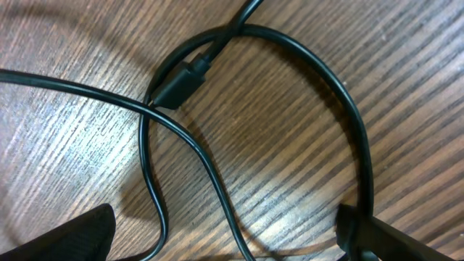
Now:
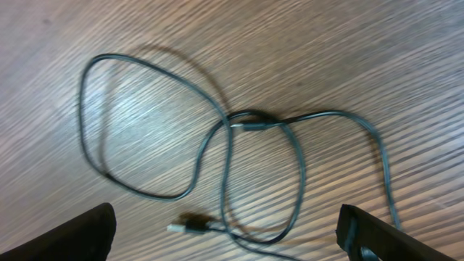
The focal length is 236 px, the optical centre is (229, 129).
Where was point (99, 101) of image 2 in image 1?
out of view
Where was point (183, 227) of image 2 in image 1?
out of view
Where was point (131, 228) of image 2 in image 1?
out of view
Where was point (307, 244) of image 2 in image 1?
hidden
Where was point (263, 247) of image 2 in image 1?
out of view
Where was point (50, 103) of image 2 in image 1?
out of view
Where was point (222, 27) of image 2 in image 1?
out of view
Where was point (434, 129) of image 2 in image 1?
out of view
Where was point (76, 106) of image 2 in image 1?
out of view
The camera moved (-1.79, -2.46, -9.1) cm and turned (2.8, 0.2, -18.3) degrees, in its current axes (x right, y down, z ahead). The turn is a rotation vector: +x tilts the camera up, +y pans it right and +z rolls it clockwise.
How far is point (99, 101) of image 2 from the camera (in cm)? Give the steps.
Match in image 1: out of view, so can't triangulate
Depth by eye ≈ 18.5 cm
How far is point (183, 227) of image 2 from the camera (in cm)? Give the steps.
Match in image 1: out of view, so can't triangulate
Depth by eye ≈ 20.1 cm
